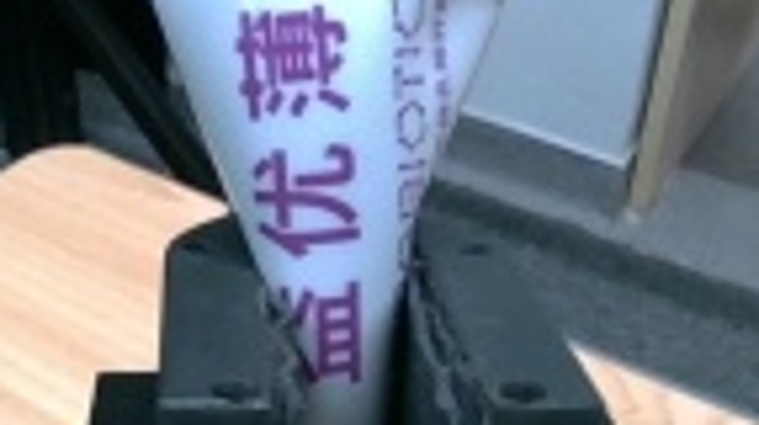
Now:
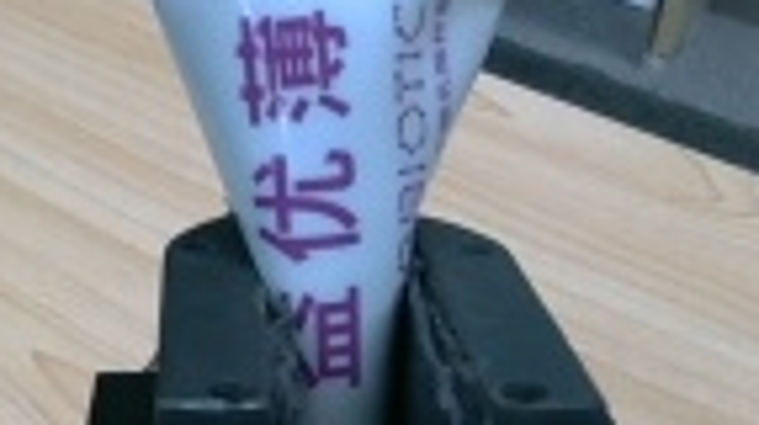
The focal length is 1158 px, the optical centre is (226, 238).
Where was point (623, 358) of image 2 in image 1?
out of view
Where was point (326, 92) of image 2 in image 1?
moved
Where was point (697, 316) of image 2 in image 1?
out of view
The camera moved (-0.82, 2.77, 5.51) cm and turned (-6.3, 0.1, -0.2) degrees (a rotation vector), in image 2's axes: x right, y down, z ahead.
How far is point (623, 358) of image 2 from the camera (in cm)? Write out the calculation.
Match in image 1: out of view, so can't triangulate
Estimated depth ≈ 30.5 cm
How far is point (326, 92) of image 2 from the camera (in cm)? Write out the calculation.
Match in image 1: it moved, so can't triangulate
Estimated depth ≈ 8.2 cm
